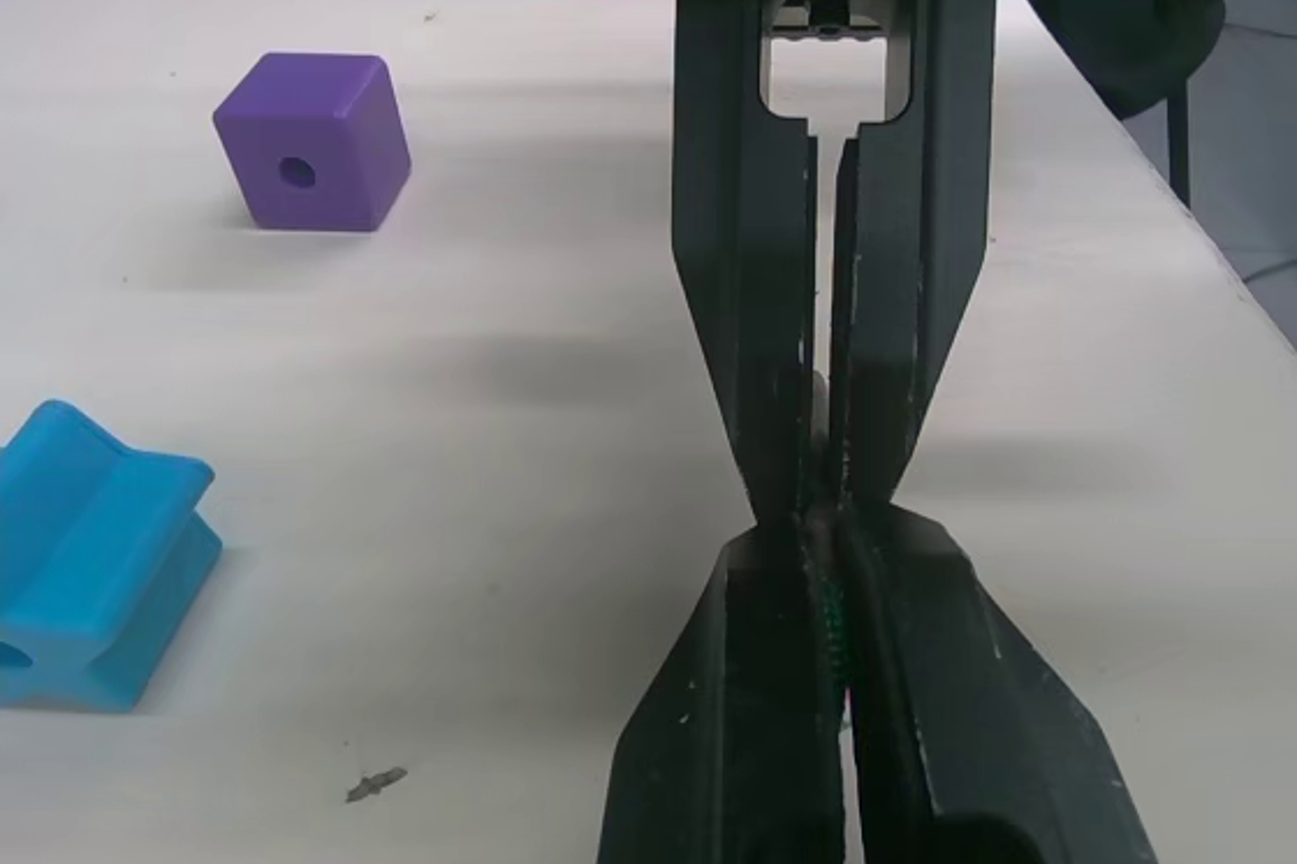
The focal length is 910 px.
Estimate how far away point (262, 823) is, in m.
0.107
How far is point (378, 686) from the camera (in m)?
0.120
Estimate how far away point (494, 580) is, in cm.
13.2
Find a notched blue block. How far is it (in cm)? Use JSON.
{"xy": [91, 587], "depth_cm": 10.5}
